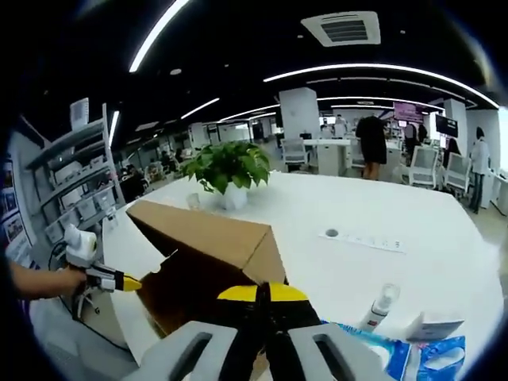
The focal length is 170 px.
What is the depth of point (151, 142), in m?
5.10
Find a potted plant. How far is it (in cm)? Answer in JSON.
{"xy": [226, 168], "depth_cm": 63.6}
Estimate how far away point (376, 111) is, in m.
4.57
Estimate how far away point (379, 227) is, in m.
0.45
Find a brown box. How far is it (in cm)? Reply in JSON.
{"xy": [225, 253], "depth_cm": 9.8}
